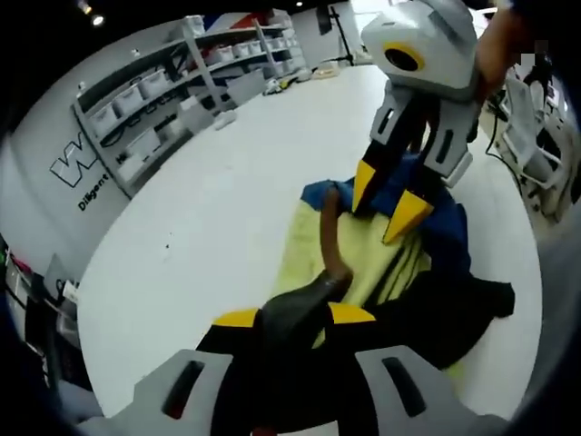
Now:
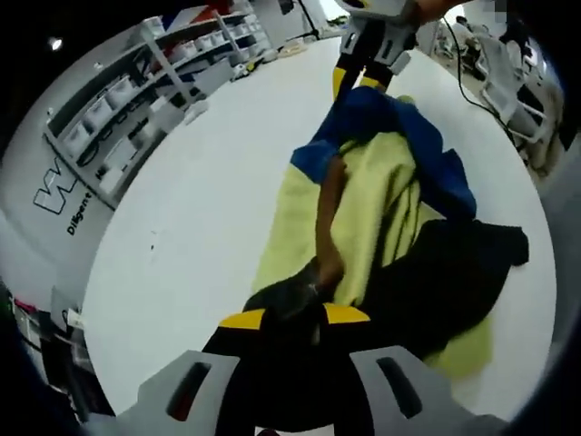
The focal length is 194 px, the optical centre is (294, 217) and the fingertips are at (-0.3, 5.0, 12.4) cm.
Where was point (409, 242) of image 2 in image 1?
[403, 287]
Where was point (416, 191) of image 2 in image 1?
[418, 242]
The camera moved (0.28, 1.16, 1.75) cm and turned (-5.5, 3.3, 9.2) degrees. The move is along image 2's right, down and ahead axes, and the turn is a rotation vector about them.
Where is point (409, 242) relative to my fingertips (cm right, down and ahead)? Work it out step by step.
Same point in image 1: (403, 287)
Lens distortion: too large to triangulate
Depth ≈ 13.2 cm
Right of the camera ≈ 9.1 cm
Down from the camera ≈ 2.0 cm
From the fingertips = (right, down, depth) - fingertips = (9.1, 2.0, 13.2) - (-0.3, 5.0, 12.4) = (9.4, -3.0, 0.8) cm
Between the fingers? no
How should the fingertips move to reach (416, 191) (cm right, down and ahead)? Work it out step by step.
Same point in image 1: (418, 242)
Lens distortion: too large to triangulate
Depth ≈ 14.3 cm
Right of the camera ≈ 10.6 cm
Down from the camera ≈ -2.3 cm
From the fingertips = (right, down, depth) - fingertips = (10.6, -2.3, 14.3) - (-0.3, 5.0, 12.4) = (10.9, -7.3, 1.9) cm
Between the fingers? no
